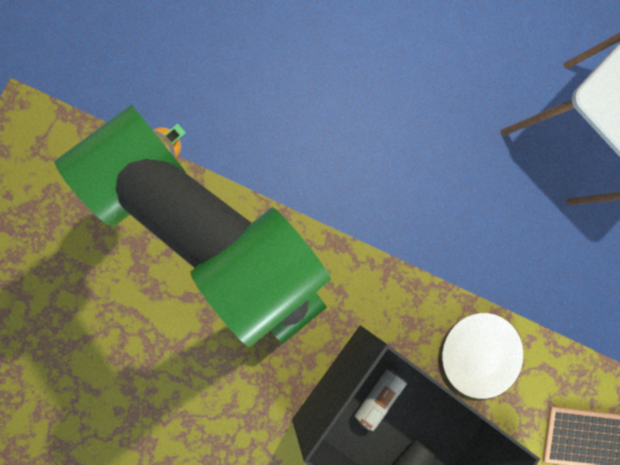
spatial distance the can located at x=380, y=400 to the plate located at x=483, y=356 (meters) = 0.28
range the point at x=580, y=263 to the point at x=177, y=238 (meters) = 1.89
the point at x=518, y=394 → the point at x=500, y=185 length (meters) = 0.97
